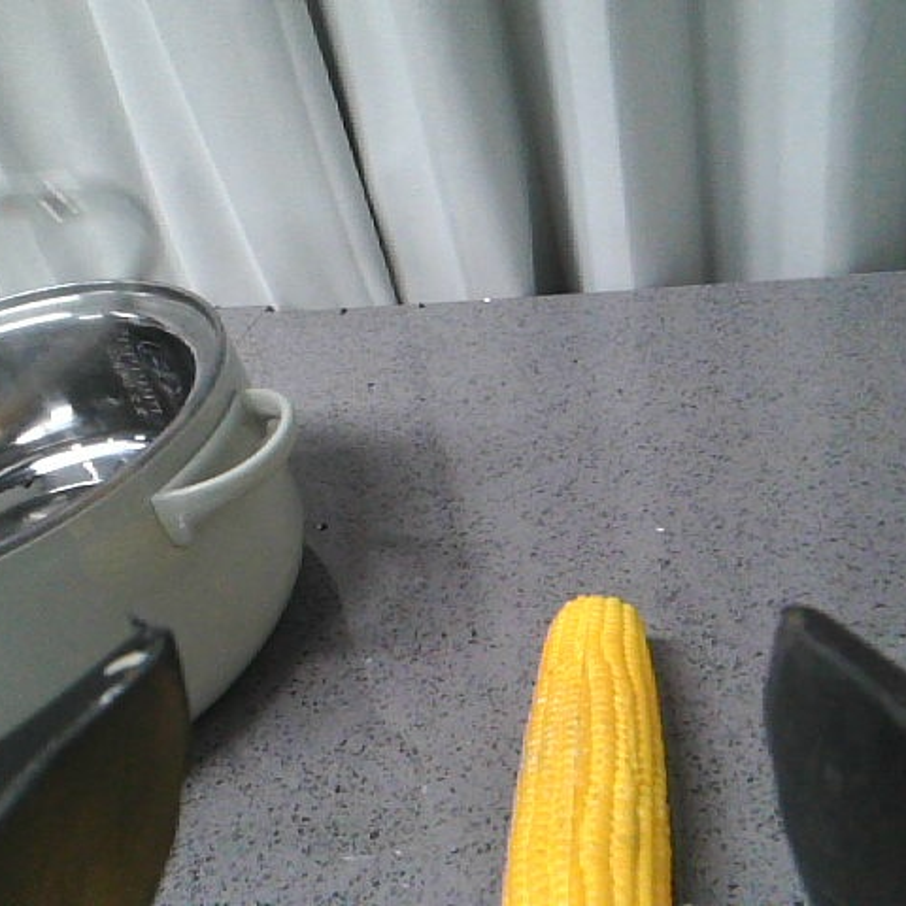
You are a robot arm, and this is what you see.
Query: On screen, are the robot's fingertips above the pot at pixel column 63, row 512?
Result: No
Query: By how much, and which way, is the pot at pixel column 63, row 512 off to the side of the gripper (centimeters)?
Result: 13.7 cm to the left
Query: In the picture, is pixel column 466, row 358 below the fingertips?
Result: No
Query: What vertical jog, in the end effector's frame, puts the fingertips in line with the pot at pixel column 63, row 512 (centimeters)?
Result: 6.8 cm down
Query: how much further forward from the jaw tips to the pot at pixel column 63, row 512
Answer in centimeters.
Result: Approximately 19.6 cm
